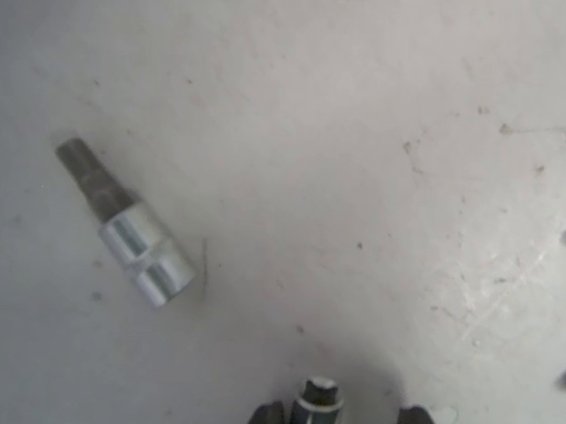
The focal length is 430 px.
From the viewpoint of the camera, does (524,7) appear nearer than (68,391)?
Yes

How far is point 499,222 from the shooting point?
3.51 inches

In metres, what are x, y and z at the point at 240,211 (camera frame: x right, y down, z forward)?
(-0.008, 0.000, 0.093)

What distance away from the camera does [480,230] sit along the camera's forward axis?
3.53 inches

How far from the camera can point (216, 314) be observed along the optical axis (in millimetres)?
98

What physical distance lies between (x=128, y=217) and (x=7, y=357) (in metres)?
0.041

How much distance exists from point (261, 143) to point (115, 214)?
0.102 feet

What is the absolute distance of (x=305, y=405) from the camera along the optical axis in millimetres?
98

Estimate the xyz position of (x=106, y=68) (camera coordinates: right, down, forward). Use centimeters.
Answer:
(-3.4, -2.7, 8.9)

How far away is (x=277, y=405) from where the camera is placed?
9.7 centimetres

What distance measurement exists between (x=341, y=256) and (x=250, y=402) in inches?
1.48

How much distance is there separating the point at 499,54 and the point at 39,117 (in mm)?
93

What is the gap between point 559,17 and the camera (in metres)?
0.080

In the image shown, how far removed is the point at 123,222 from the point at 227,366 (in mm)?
37

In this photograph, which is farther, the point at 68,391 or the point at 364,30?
the point at 68,391

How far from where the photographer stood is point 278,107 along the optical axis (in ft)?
0.289

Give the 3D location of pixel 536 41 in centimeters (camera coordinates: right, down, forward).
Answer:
(5.3, -3.3, 8.1)

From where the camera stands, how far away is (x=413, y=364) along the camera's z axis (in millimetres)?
97

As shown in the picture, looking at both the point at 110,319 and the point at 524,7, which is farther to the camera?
the point at 110,319

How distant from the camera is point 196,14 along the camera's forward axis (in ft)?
0.281
